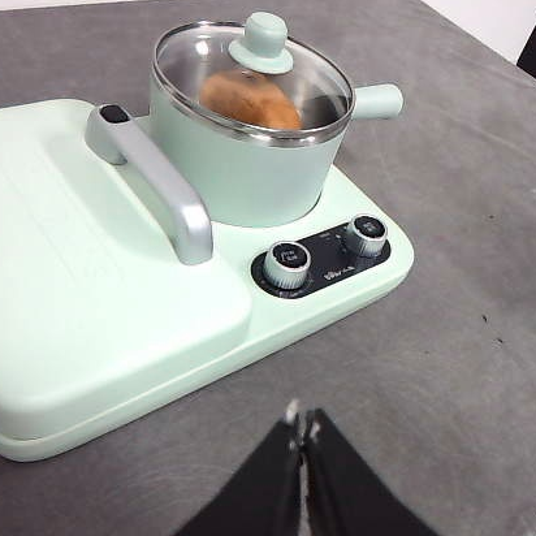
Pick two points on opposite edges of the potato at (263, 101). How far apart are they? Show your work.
Actual span ≈ 7.7 cm
Endpoints: (202, 86), (298, 110)
Span in the image = √((298 - 202)² + (110 - 86)²) = 99 px
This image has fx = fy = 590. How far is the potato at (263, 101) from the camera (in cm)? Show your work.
Depth = focal length · actual span / span in the image = 590 · 7.7 / 99 = 45.9 cm
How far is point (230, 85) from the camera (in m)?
0.45
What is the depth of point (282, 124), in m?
0.45
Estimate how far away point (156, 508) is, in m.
0.37
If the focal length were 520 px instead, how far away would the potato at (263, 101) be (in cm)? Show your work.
Depth = focal length · actual span / span in the image = 520 · 7.7 / 99 = 40.4 cm
